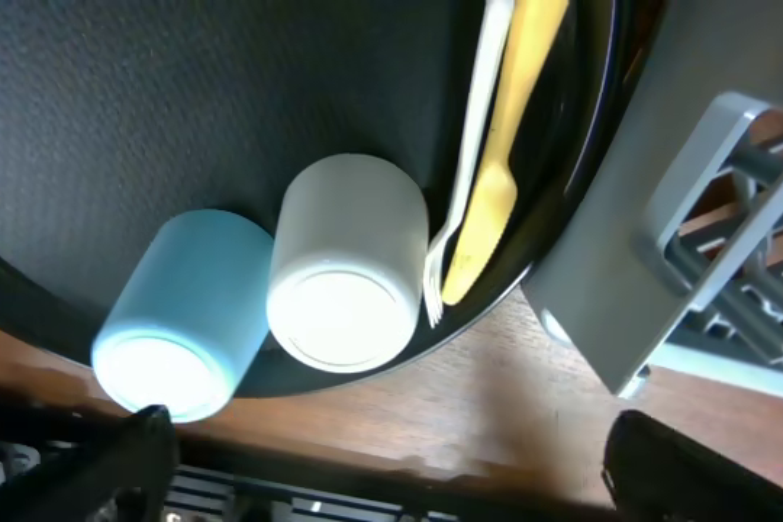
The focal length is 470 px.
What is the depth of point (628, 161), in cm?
20.2
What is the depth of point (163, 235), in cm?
23.6
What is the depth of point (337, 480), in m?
0.354
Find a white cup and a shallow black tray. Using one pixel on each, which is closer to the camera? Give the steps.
White cup: at (353, 229), depth ≈ 17.8 cm
Shallow black tray: at (129, 115), depth ≈ 22.0 cm
Compare the depths: 17.8 < 22.0
Closer to the camera: white cup
